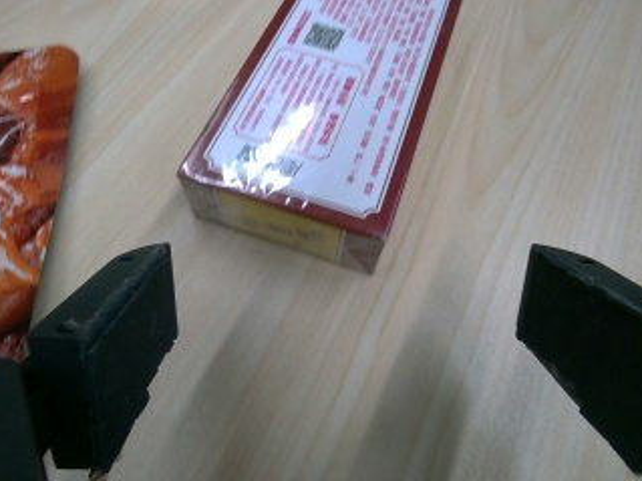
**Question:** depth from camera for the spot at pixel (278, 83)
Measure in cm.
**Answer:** 13

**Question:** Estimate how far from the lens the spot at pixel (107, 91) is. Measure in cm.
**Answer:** 16

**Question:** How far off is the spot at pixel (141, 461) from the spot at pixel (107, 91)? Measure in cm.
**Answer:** 13

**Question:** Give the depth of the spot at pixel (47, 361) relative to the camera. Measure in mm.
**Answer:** 60

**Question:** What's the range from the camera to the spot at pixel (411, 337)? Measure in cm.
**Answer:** 12

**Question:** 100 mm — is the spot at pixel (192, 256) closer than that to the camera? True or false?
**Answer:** false

